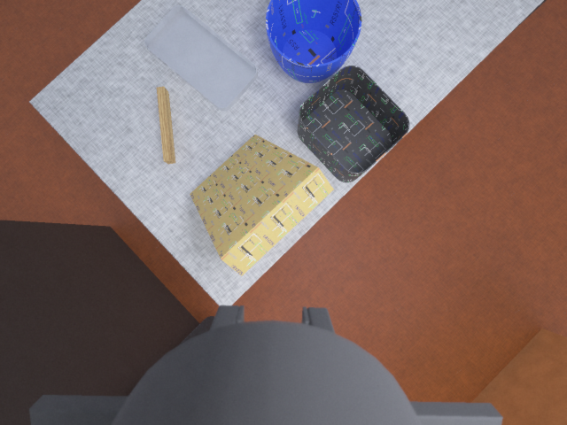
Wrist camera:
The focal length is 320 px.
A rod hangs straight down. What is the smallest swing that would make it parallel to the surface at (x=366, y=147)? 90°
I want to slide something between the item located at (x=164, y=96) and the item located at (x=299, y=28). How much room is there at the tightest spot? 9 inches
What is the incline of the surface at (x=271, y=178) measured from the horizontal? 53°
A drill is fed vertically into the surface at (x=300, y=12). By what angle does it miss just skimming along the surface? 17°
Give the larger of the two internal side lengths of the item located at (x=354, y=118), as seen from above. 6 inches
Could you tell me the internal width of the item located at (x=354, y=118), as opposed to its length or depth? 5 inches
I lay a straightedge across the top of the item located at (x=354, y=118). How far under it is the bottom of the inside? 3 inches
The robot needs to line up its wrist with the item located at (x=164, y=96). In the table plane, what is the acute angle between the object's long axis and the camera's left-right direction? 83°
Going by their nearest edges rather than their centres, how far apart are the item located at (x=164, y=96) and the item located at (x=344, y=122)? 10 inches
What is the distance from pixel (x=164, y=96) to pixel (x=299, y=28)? 12 inches
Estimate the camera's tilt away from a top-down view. 4°
